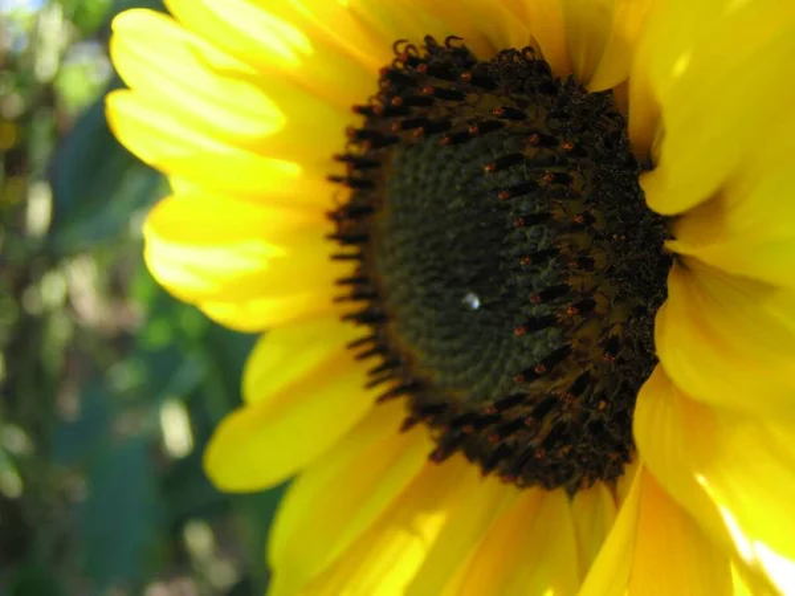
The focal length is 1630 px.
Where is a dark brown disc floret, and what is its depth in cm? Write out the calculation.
Location: (500, 264)
Edge pixels: (428, 37), (571, 490)
Span in pixels = sqrt((571 - 428)^2 + (490 - 37)^2) = 475 px
Physical span: about 6.3 cm
Depth = focal length * physical span / span in pixels = 1630 * 6.3 / 475 = 21.6 cm
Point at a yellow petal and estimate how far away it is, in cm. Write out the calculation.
Location: (221, 92)
Edge pixels: (113, 39), (338, 147)
Span in pixels = sqrt((338 - 113)^2 + (147 - 39)^2) = 250 px
Physical span: about 3.5 cm
Depth = focal length * physical span / span in pixels = 1630 * 3.5 / 250 = 22.8 cm
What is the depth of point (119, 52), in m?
0.219
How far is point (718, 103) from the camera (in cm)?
17.1
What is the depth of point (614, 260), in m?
0.200
